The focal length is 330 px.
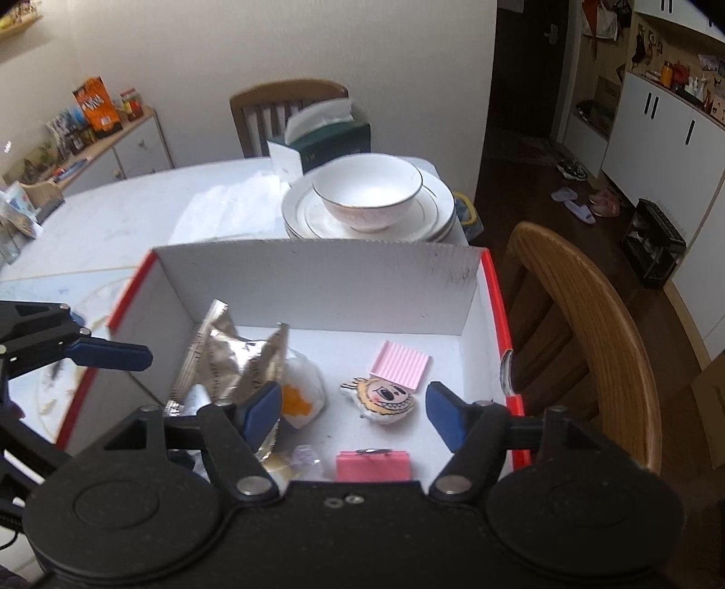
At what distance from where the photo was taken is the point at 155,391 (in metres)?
0.259

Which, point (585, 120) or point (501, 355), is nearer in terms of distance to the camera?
point (501, 355)

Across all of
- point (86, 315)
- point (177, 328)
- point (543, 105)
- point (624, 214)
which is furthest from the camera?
point (543, 105)

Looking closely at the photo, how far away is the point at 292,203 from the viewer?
392mm

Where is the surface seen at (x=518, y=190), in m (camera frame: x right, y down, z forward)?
(1.010, -0.738, 1.833)

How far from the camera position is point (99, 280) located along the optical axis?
402 mm

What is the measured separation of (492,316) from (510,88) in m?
2.839

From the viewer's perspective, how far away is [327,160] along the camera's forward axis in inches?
18.69

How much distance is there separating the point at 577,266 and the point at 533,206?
5.552 feet

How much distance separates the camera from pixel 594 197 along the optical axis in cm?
174.4

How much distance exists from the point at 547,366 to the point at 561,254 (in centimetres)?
17.0

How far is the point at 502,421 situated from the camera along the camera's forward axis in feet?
0.285

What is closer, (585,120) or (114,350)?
(114,350)

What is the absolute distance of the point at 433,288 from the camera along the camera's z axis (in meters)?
0.268

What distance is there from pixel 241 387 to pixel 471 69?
1.218 m

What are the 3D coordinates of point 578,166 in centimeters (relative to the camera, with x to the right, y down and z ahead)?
(170.6, -109.9, 199.4)

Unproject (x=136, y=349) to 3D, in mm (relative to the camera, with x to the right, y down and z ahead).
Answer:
(-132, 24, 173)

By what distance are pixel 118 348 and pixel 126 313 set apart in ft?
0.249

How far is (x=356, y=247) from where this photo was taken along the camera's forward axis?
0.246 metres

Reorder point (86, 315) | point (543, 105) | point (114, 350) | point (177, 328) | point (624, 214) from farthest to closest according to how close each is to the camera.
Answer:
point (543, 105) → point (624, 214) → point (86, 315) → point (177, 328) → point (114, 350)

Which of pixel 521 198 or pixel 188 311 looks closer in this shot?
pixel 188 311

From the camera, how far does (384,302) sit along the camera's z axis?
0.285 metres

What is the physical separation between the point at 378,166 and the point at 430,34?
0.896 metres
